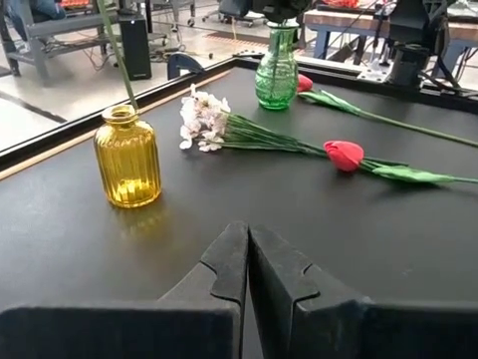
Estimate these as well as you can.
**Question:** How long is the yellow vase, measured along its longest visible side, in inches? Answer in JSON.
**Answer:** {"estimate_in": 4.2}

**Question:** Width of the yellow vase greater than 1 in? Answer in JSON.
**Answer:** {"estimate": true}

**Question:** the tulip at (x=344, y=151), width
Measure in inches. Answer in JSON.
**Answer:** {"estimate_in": 1.7}

